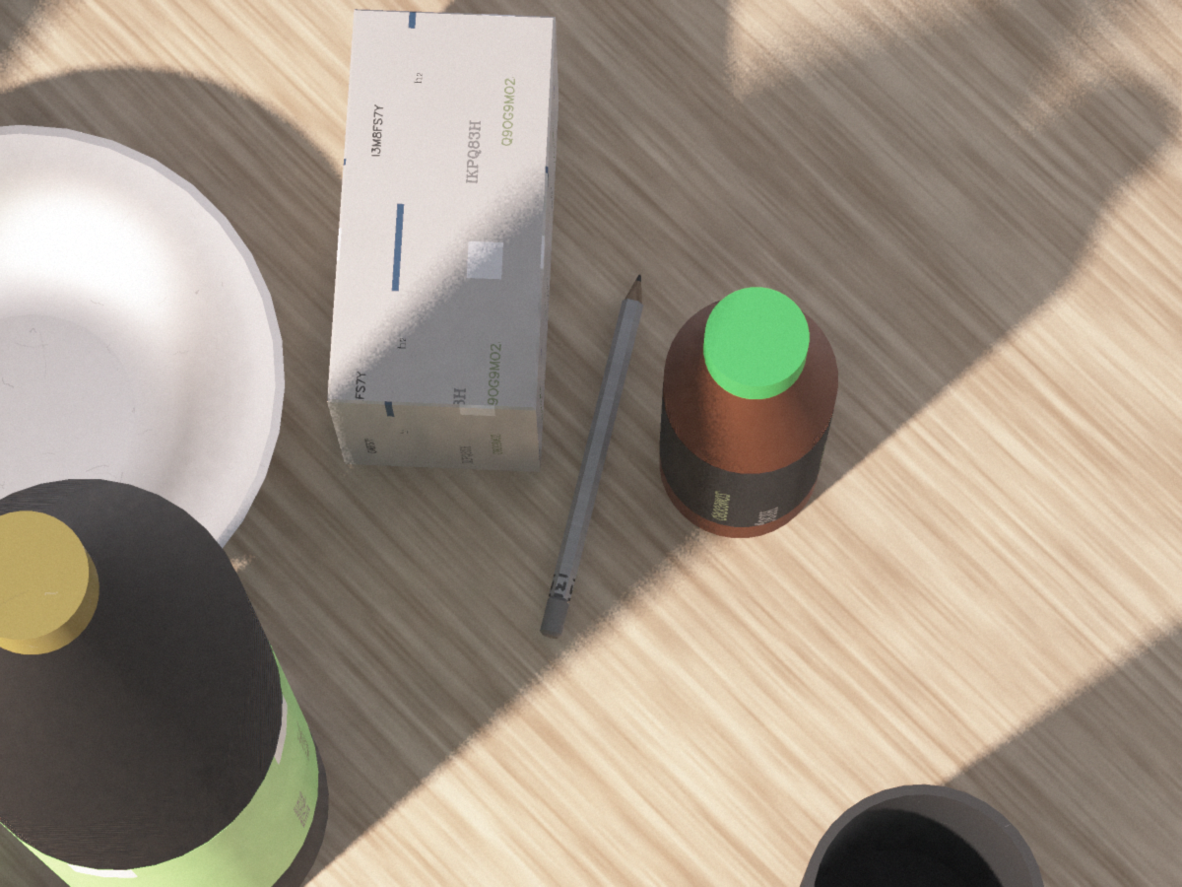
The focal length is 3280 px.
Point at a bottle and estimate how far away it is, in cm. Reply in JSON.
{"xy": [746, 413], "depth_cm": 96.1}
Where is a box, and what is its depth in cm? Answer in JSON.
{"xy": [445, 240], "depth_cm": 101.7}
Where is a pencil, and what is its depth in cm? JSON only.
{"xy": [592, 463], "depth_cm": 106.5}
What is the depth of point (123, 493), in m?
0.82
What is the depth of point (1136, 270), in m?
1.09
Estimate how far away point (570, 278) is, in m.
1.09
